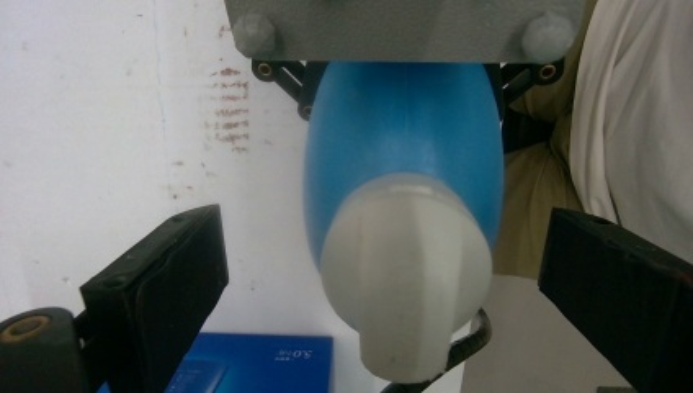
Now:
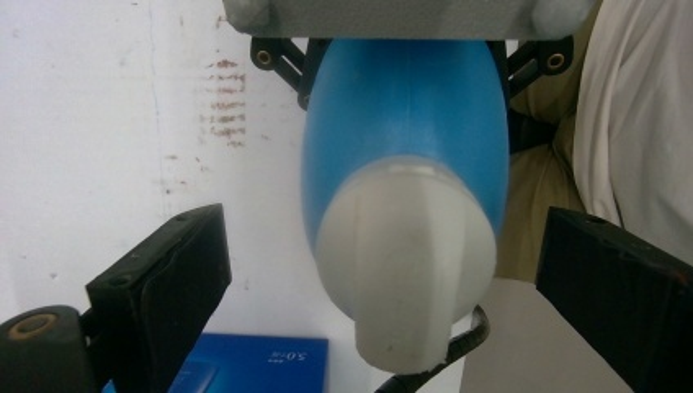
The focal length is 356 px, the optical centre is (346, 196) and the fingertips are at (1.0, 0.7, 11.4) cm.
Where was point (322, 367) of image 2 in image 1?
[328, 366]
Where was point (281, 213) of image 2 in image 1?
[285, 216]
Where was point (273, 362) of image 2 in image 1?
[280, 360]
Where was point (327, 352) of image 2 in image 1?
[332, 351]
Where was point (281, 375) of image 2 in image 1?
[289, 374]
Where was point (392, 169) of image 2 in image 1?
[392, 189]
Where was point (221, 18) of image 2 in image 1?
[224, 28]
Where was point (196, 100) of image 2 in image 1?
[201, 108]
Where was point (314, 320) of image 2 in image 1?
[319, 319]
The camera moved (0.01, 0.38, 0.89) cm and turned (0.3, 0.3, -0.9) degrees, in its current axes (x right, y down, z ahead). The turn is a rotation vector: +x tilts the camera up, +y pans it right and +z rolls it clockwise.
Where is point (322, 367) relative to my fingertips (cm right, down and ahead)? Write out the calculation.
Same point in image 1: (328, 366)
Lens distortion: small
Corrected for the turn = (328, 366) rotated by (-0.3, -0.3, 0.9) degrees = (323, 368)
Shift in x = 323 − 322 = 1 px, too small to triangulate
Estimated depth ≈ 31.2 cm
Right of the camera = (x − centre x) × depth / focal length = (322 − 346) × 31.2 / 356 = -2.1 cm
Down from the camera = (y − centre y) × depth / focal length = (367 − 196) × 31.2 / 356 = 15.0 cm
Offset = (right, down, depth) − fingertips = (-2.1, 15.0, 31.2) − (1.0, 0.7, 11.4) = (-3.1, 14.3, 19.8) cm
Would closing now pinch that exact spot? no
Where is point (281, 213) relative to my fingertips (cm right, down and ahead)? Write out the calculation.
Same point in image 1: (285, 216)
Lens distortion: small
Corrected for the turn = (285, 216) rotated by (-0.3, -0.3, 0.9) degrees = (283, 217)
Shift in y = 217 − 213 = 4 px, too small to triangulate
Estimated depth ≈ 32.4 cm
Right of the camera = (x − centre x) × depth / focal length = (281 − 346) × 32.4 / 356 = -5.9 cm
Down from the camera = (y − centre y) × depth / focal length = (213 − 196) × 32.4 / 356 = 1.5 cm
Offset = (right, down, depth) − fingertips = (-5.9, 1.5, 32.4) − (1.0, 0.7, 11.4) = (-6.9, 0.8, 21.0) cm
Would closing now pinch that exact spot? no
